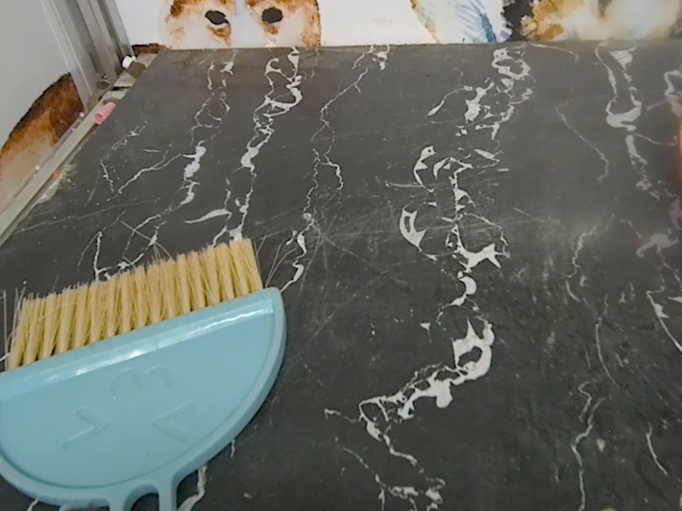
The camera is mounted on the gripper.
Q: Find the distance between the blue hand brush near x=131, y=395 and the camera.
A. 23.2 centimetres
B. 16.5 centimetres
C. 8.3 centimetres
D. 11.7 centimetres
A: A. 23.2 centimetres
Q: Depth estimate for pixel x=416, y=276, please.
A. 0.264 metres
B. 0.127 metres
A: A. 0.264 metres
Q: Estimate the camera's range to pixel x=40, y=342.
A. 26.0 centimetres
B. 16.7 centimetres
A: A. 26.0 centimetres
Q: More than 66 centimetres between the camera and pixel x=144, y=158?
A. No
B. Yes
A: A. No
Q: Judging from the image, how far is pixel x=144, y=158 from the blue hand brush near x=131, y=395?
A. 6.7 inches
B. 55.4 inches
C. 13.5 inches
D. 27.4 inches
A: A. 6.7 inches
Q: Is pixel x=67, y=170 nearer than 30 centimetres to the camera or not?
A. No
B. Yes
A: A. No
